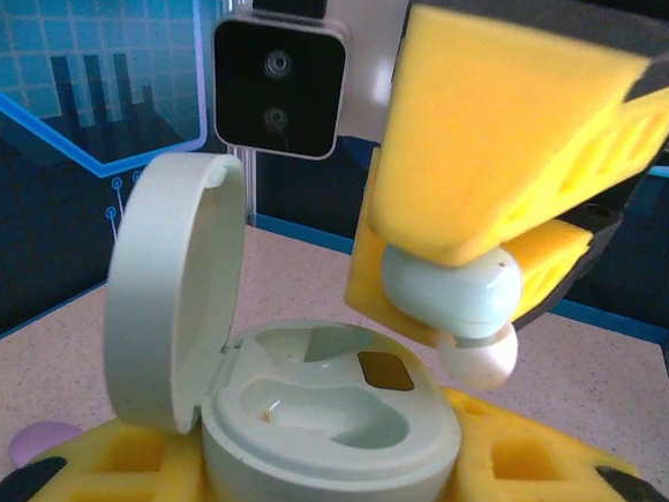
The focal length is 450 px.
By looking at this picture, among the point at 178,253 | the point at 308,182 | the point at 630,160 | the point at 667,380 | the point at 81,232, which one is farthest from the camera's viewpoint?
the point at 308,182

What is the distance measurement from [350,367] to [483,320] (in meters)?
0.03

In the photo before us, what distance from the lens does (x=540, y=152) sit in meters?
0.06

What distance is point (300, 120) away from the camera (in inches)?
5.75

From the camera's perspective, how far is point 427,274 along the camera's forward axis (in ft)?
0.21

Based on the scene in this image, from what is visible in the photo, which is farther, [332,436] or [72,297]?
[72,297]

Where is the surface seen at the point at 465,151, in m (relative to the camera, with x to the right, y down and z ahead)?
(0.018, -0.013, 0.061)

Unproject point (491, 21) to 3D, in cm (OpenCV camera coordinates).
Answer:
(2.2, -3.2, 6.4)

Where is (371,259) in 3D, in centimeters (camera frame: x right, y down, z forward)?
(0.6, 0.1, 7.6)

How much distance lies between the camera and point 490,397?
1.580ft

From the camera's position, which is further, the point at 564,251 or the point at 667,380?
the point at 667,380

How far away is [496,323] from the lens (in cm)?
6.4

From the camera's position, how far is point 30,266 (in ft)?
1.80

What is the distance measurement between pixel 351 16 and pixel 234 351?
0.11 m

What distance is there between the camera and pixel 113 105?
23.36 inches

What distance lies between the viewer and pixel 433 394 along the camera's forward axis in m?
0.07

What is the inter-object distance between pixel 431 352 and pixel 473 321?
50.2cm

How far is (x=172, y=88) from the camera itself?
0.67 metres

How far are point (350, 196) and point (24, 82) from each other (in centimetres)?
48.9

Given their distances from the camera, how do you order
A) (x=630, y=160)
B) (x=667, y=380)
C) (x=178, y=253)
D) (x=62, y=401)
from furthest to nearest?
(x=667, y=380) → (x=62, y=401) → (x=630, y=160) → (x=178, y=253)

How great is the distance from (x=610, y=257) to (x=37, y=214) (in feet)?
2.49

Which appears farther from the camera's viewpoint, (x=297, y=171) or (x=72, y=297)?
(x=297, y=171)

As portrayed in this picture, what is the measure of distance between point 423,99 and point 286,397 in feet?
0.16
